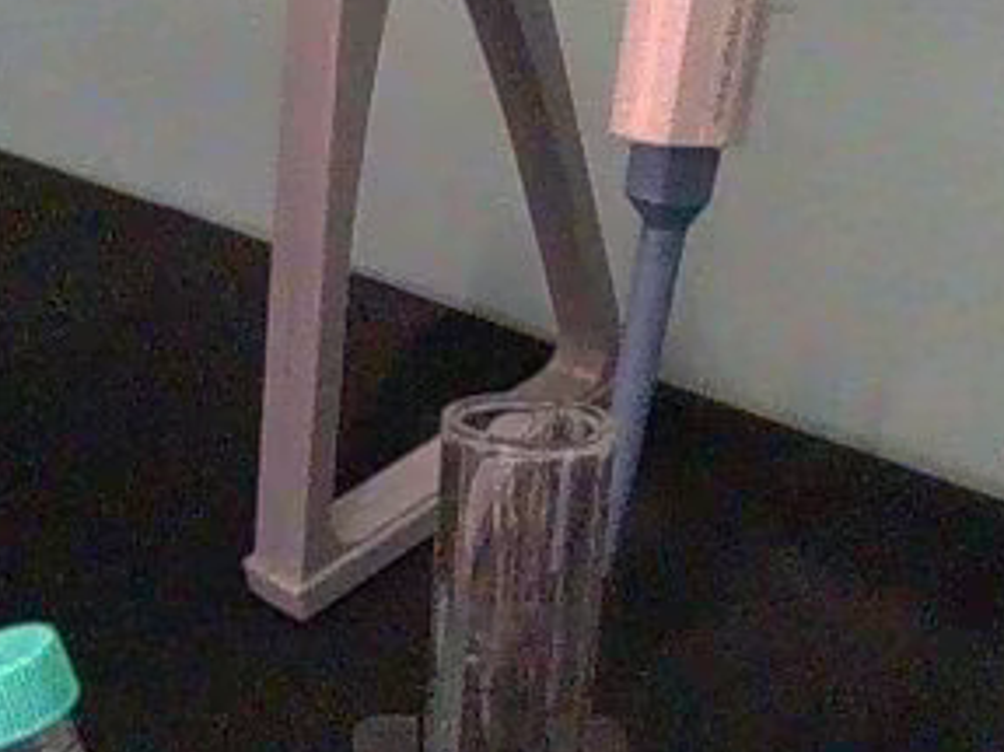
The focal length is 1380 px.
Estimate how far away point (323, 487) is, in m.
0.402
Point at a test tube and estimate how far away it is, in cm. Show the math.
Pixel: (522, 463)
Endpoints: (428, 712), (585, 722)
Size in pixels = √((585 − 428)² + (722 − 712)²) = 157 px
Actual size ≈ 1.6 cm
Distance = focal length × actual size / size in pixels = 1380 × 1.6 / 157 = 14.1 cm
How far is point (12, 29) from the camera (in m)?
0.761
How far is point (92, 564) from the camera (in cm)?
44.1
